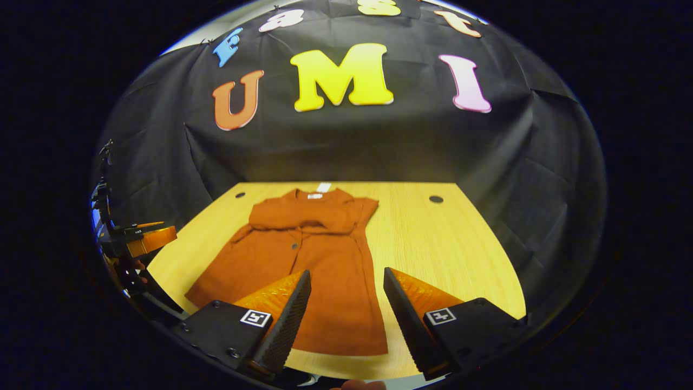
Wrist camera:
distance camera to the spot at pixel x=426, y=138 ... 572 mm
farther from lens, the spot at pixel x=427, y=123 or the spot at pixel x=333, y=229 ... the spot at pixel x=427, y=123
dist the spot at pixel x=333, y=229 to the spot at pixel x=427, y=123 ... 527 mm
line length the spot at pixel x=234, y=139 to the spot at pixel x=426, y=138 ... 834 mm
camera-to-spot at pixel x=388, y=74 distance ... 449 mm
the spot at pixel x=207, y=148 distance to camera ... 678 mm
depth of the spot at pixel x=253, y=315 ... 62 mm
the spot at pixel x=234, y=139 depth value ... 645 mm
